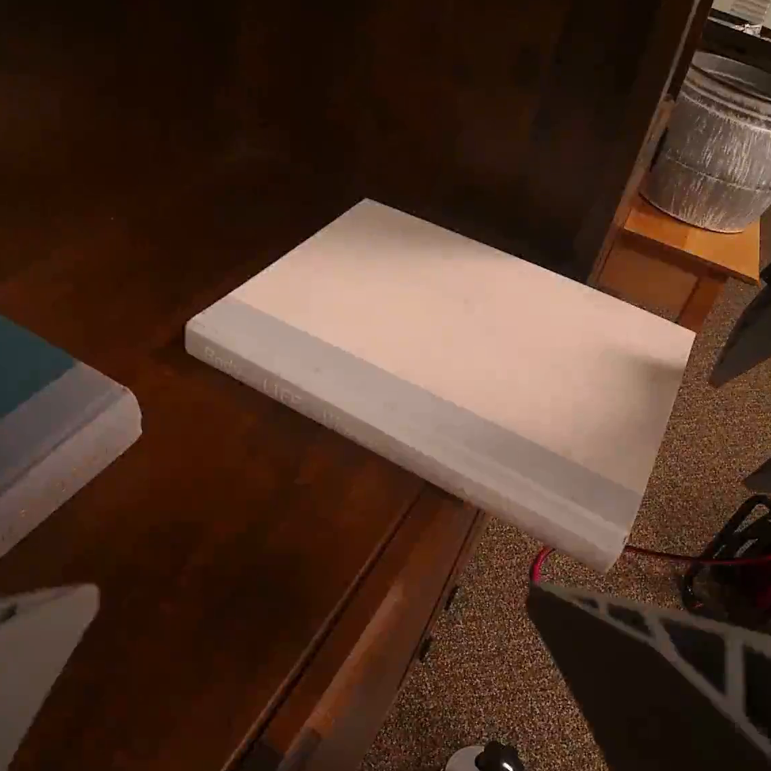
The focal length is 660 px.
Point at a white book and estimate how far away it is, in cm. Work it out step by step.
Position in the image: (489, 372)
Opposite edges: (258, 274), (655, 454)
Size in the image = sqrt((655 - 258)^2 + (454 - 274)^2) = 436 px
Real size: about 23.6 cm
Distance = focal length * real size / size in the image = 660 * 23.6 / 436 = 35.7 cm
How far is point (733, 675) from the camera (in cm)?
7.1
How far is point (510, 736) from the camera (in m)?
0.971
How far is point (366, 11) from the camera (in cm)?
44.0
